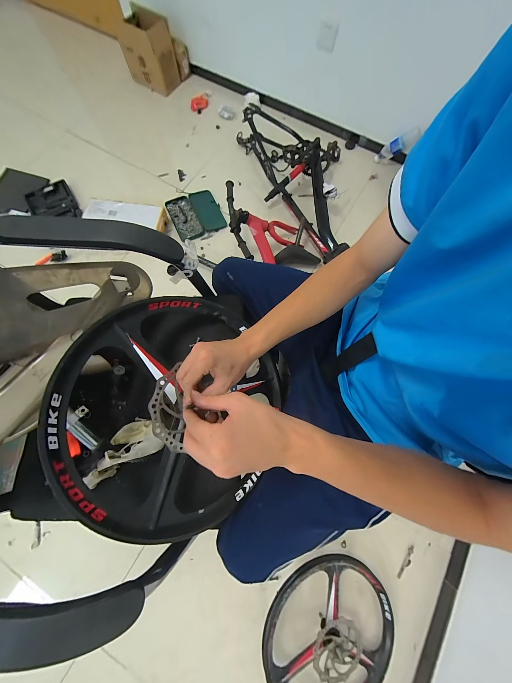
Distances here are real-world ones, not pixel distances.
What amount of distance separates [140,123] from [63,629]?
166.4 cm

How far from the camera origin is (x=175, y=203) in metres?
1.157

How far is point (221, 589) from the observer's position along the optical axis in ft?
2.594

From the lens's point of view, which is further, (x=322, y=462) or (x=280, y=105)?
(x=280, y=105)

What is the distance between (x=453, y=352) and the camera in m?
0.238

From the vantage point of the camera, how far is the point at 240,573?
396mm

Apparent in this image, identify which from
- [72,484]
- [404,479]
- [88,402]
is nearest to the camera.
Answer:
[404,479]

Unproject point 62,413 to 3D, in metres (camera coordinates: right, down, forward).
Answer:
(-0.282, 0.105, 0.339)

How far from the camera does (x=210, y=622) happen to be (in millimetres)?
760

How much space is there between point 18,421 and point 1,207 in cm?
133.9

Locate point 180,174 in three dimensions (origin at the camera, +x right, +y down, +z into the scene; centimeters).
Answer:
(-39.5, -87.5, 122.2)

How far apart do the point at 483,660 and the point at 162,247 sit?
1.159 m

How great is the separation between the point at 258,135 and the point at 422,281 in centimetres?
137.3

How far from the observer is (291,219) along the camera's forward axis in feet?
4.404

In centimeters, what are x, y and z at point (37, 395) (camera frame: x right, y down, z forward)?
(-34.9, 8.6, 37.1)

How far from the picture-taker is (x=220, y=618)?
0.764 metres

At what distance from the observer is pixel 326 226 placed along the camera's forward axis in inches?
43.99

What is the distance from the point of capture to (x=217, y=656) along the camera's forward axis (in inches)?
28.94

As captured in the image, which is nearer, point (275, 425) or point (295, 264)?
point (275, 425)

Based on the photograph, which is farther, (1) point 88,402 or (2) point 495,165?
(1) point 88,402

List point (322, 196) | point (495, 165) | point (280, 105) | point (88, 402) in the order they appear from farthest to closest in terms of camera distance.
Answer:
point (280, 105)
point (322, 196)
point (88, 402)
point (495, 165)

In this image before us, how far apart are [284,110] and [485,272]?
1.679 m

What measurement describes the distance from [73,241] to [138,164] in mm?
1151
